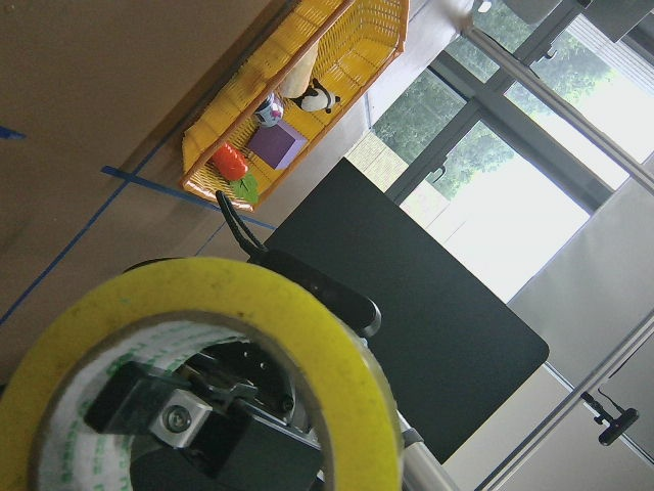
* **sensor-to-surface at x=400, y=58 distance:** 1088 mm
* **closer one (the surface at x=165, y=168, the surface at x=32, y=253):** The surface at x=32, y=253
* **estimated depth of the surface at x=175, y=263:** 163 mm
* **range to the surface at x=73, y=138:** 463 mm
